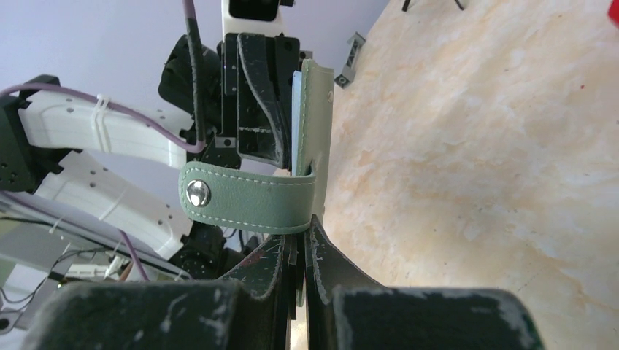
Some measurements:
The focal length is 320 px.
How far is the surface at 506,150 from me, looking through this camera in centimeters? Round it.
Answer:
27 centimetres
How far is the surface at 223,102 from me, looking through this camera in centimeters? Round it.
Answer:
27 centimetres
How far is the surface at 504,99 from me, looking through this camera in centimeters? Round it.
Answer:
30 centimetres
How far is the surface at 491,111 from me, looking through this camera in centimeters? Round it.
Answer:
31 centimetres
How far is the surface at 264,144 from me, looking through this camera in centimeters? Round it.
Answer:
26 centimetres
